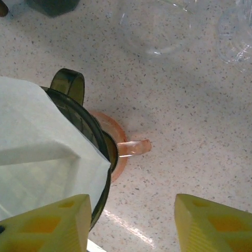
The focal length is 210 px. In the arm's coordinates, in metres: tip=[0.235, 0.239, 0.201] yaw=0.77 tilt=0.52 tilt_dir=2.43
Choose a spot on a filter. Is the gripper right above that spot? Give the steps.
Filter: pixel (13, 137)
Where the gripper would land: (139, 161)
Error right in the image ≈ -0.076 m
Error up in the image ≈ 0.032 m
Image right, in the arm's axes = (cos(yaw), sin(yaw)) = (cos(0.77), sin(0.77)) = (0.718, 0.696)
Image up, in the arm's axes = (-sin(yaw), cos(yaw)) = (-0.696, 0.718)
Move = error right × image right + error up × image up = -0.076 × (0.718, 0.696) + 0.032 × (-0.696, 0.718) = (-0.077, -0.030) m
New position = tip + move = (0.235, 0.239) + (-0.077, -0.030) = (0.158, 0.209) m
Distance to move = √((-0.077)² + (-0.030)²) = 0.083 m
Lined up (within 0.02 m)? 0.083 ≥ 0.02, so no
